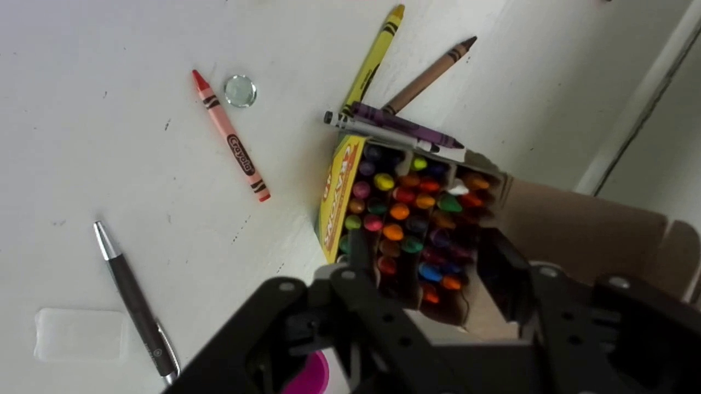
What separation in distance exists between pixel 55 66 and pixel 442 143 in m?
0.243

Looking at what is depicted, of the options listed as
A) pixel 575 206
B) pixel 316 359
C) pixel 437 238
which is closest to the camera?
pixel 575 206

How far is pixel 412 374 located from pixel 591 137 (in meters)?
0.310

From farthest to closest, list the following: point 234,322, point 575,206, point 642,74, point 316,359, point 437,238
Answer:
1. point 642,74
2. point 316,359
3. point 437,238
4. point 575,206
5. point 234,322

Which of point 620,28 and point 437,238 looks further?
point 620,28

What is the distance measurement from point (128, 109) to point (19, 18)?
7.0cm

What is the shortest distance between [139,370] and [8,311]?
0.291ft

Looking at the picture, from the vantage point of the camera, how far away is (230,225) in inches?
10.76

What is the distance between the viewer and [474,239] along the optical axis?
182 millimetres

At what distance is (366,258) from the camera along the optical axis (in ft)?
0.437

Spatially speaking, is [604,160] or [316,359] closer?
[316,359]

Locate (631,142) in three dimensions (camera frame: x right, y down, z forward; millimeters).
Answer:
(225, -47, 326)

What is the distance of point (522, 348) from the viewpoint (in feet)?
0.313

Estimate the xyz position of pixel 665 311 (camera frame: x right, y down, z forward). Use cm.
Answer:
(8.1, 2.9, 10.5)

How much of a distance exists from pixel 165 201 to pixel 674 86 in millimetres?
395

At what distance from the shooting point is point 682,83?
0.323 m

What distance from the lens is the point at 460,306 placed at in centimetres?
18.5

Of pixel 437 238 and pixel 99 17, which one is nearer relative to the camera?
pixel 437 238

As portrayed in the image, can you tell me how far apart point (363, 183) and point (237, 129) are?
0.362ft

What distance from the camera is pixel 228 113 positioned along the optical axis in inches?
10.12

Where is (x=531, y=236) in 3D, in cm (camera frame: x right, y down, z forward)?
(7.1, 1.4, 16.2)

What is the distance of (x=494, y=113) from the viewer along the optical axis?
0.296 metres

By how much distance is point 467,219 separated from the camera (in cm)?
18.2
